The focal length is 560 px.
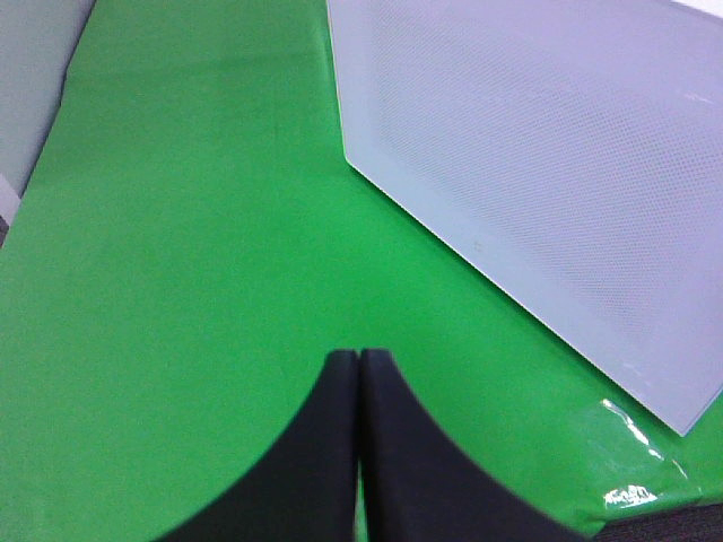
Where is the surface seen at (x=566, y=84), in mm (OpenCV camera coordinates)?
(101, -79, 275)

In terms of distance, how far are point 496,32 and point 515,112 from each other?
0.145ft

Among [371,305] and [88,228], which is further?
[88,228]

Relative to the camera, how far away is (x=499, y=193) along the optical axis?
0.362 meters

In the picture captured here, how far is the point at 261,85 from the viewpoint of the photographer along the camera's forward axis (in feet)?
2.180

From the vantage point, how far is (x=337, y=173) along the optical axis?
54.6 centimetres

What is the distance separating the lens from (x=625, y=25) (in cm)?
23.6

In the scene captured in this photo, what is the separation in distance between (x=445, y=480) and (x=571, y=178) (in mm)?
264

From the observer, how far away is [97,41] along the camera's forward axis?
2.535 feet

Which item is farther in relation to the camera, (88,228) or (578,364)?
(88,228)

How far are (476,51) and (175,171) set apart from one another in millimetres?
362

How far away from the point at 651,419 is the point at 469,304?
14.0 cm

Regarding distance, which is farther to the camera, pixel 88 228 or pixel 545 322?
pixel 88 228

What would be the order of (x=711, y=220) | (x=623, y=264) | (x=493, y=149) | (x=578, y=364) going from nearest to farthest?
(x=711, y=220) < (x=623, y=264) < (x=493, y=149) < (x=578, y=364)

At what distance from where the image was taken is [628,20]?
0.234m

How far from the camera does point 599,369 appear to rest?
1.257 ft

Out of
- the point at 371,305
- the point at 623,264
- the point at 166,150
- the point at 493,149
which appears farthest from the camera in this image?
the point at 166,150

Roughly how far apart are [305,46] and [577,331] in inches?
19.99

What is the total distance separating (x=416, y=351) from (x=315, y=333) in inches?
3.06

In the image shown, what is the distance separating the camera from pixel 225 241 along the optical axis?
0.499 meters

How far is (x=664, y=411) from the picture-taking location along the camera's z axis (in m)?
0.344

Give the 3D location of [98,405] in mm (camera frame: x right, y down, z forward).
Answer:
(-186, 114, 402)

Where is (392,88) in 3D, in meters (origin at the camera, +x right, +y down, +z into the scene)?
(0.024, -0.114, 0.402)
